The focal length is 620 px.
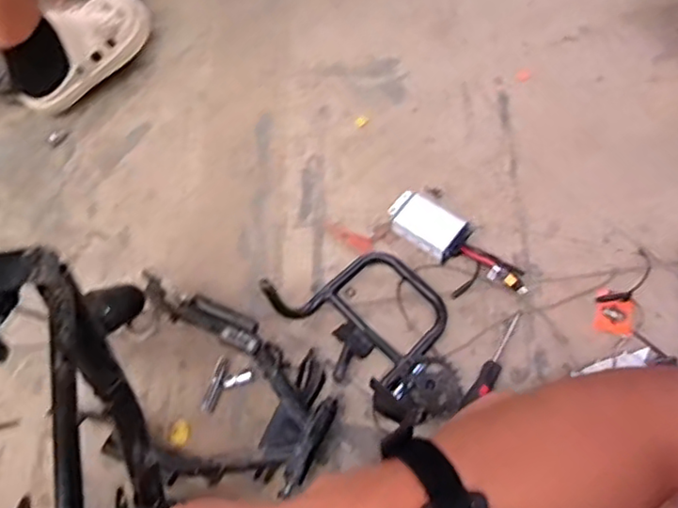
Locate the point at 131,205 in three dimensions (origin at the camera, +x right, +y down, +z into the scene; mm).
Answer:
(-347, -80, 1054)

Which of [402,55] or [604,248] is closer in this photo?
[604,248]

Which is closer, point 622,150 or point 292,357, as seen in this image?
point 292,357

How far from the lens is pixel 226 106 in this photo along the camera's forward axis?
1138 millimetres

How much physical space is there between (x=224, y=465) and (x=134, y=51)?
2.467 feet

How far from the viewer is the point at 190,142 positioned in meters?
1.102

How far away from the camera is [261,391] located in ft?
2.884

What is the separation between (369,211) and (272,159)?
0.197 meters

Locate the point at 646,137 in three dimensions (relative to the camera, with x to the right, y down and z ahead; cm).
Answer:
(53.5, -20.2, 106.3)

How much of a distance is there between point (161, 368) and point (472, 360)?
0.453 m

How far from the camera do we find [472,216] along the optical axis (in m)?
1.004

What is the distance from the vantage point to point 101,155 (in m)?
1.100

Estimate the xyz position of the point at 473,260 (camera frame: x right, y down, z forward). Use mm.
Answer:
(206, 10, 940)

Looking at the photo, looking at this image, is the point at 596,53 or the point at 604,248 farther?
the point at 596,53

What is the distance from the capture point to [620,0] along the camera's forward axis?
1236mm

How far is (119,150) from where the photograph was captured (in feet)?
3.618

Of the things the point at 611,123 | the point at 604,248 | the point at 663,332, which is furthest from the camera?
the point at 611,123

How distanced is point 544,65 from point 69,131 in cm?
86.4

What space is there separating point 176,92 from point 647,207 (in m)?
0.842

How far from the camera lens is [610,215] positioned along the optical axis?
995 mm

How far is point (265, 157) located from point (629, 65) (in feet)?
2.267

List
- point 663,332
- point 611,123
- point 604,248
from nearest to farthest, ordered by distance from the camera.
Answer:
point 663,332, point 604,248, point 611,123

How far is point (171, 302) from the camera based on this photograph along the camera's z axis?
949mm
